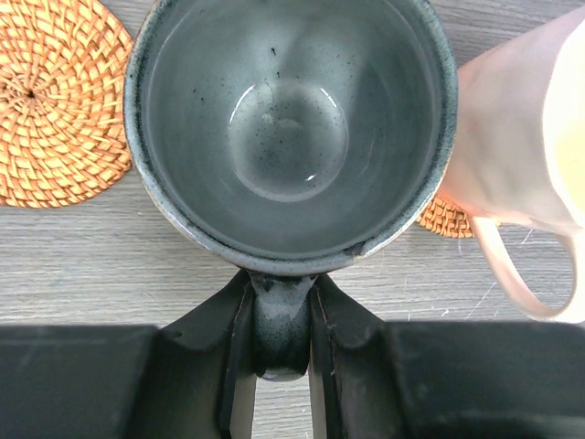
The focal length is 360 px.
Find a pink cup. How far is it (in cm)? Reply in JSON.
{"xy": [521, 155], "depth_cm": 12.5}
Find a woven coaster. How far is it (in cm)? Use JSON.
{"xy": [55, 101], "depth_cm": 16.5}
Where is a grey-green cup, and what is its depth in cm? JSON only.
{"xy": [288, 120], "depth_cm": 12.6}
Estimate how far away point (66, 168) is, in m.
0.169
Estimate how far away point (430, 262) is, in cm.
22.1
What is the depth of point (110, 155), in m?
0.172
